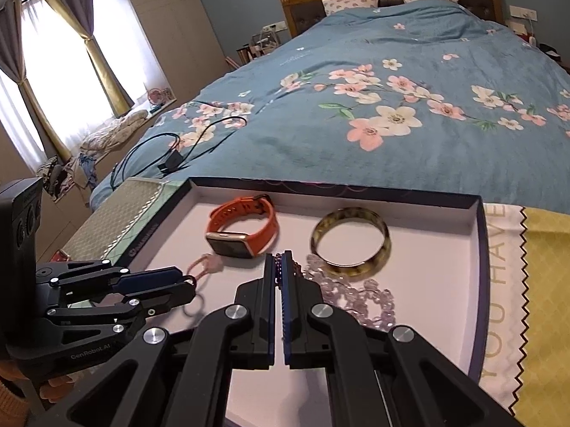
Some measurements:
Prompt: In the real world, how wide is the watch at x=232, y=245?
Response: To grasp the watch at x=232, y=245, the gripper must open about 6.3 cm.

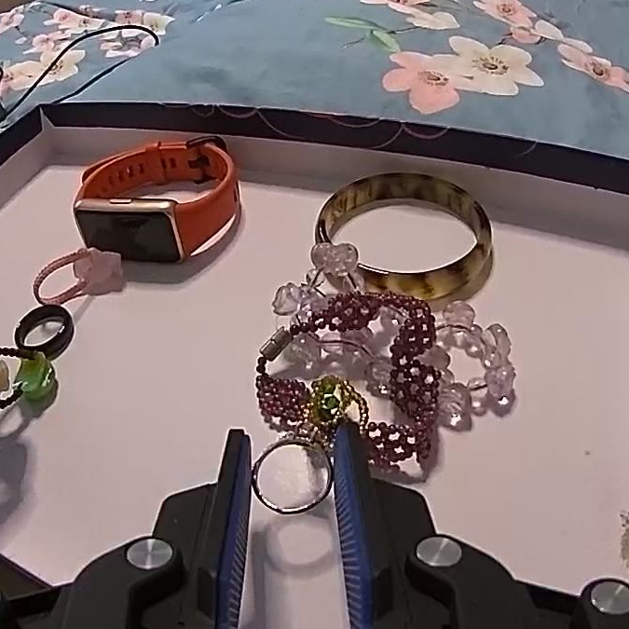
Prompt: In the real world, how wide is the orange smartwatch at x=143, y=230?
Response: To grasp the orange smartwatch at x=143, y=230, the gripper must open about 6.2 cm.

